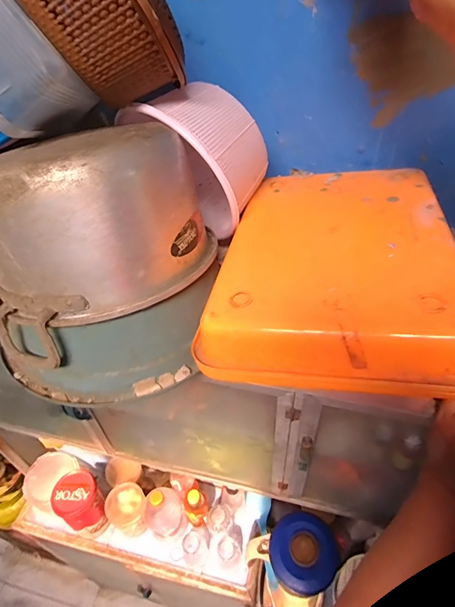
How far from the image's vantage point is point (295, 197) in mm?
492

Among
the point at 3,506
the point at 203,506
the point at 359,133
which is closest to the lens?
the point at 359,133

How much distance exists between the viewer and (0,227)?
0.327m

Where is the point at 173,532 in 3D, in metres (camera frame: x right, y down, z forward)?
(-0.132, 0.559, 0.970)

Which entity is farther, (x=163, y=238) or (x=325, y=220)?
(x=325, y=220)

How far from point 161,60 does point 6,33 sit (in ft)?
0.431

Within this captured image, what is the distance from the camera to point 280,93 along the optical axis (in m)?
0.491

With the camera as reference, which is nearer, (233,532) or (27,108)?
(27,108)

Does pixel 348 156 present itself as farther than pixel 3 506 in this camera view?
No

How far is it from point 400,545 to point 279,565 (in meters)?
0.479

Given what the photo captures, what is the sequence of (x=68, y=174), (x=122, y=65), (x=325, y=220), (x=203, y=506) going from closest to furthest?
(x=68, y=174) < (x=122, y=65) < (x=325, y=220) < (x=203, y=506)

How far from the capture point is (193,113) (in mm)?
407

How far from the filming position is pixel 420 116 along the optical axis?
462 mm

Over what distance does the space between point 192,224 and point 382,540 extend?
0.389 m

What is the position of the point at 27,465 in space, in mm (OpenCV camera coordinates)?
(-536, 430, 1057)

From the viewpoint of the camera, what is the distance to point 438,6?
0.886 ft

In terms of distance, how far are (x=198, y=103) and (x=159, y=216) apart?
0.536 ft

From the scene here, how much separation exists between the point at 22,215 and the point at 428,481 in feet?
1.546

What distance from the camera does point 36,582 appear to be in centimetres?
181.4

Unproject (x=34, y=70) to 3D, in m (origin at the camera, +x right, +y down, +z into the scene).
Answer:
(-0.164, -0.199, 0.306)

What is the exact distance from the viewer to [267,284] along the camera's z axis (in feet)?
1.209

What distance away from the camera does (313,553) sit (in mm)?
798

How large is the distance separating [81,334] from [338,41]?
45.4 centimetres
